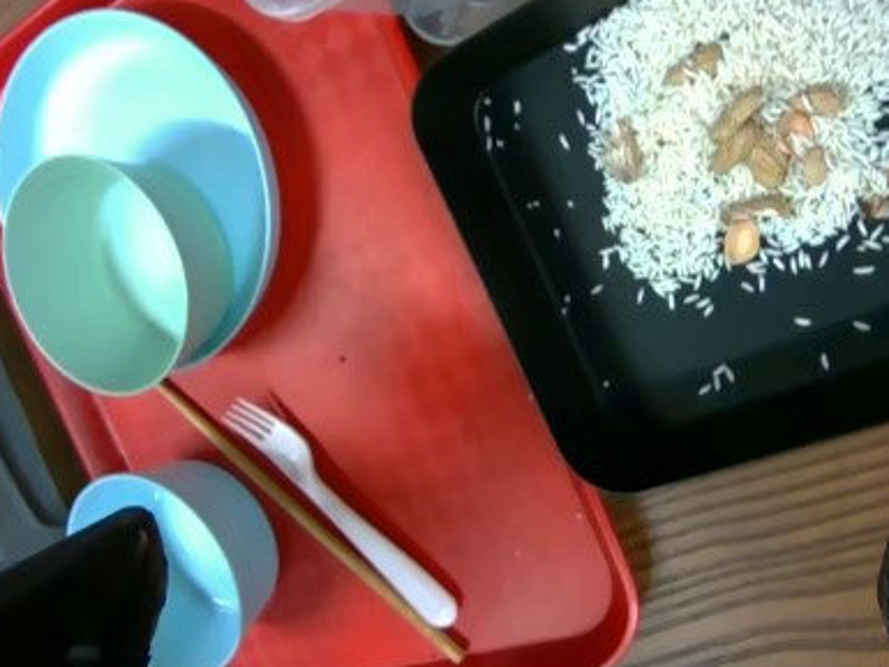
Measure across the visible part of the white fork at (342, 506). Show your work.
True size ≈ 16.0 cm
Edge pixels: (235, 401), (454, 616)
Size in the image = sqrt((454 - 235)^2 + (616 - 401)^2) = 307 px
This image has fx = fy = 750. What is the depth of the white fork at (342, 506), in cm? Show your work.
Depth = focal length * true size / size in the image = 750 * 16.0 / 307 = 39.1 cm
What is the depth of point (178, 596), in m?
0.438
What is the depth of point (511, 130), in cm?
32.0
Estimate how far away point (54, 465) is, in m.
0.472
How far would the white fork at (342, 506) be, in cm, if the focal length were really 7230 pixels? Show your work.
Depth = focal length * true size / size in the image = 7230 * 16.0 / 307 = 376.8 cm
